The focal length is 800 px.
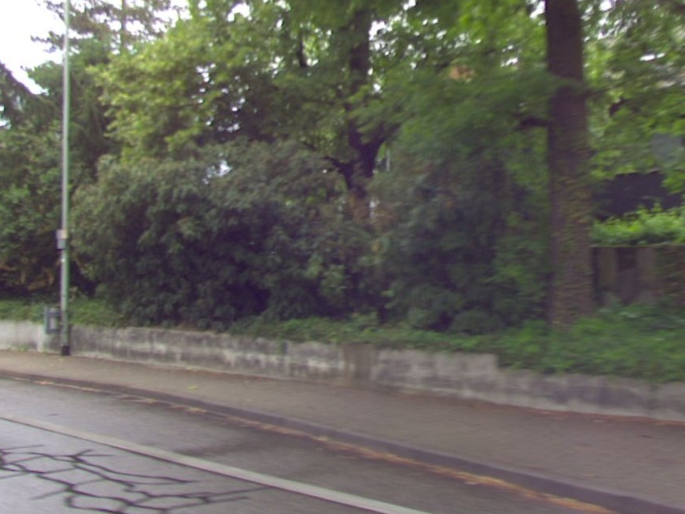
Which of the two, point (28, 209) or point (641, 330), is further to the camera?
point (28, 209)

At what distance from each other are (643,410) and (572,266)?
97.6 inches

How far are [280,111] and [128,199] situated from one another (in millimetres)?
6490

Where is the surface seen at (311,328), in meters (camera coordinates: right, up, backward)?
(-0.49, -1.12, -12.82)

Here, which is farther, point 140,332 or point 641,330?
point 140,332

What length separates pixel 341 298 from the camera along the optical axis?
41.4 ft

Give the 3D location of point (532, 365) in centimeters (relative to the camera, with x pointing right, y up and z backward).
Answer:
(230, -127, -958)

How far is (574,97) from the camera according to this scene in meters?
10.4

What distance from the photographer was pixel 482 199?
445 inches

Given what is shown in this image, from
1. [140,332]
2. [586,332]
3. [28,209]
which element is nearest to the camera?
[586,332]

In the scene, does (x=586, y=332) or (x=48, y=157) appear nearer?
(x=586, y=332)

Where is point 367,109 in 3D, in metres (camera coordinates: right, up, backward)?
(0.52, 2.93, -16.41)

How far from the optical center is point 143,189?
14247 millimetres

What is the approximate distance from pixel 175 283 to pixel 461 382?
22.1 ft

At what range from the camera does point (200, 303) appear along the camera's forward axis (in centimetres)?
1437

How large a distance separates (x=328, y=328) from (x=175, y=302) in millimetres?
3868

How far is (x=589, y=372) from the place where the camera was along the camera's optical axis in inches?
358

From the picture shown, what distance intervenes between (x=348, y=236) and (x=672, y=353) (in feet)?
18.7

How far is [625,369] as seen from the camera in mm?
8845

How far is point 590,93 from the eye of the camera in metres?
10.5

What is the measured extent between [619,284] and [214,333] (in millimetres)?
6975

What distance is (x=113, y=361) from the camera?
16364mm

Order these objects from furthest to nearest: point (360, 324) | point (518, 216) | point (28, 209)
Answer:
point (28, 209) → point (360, 324) → point (518, 216)
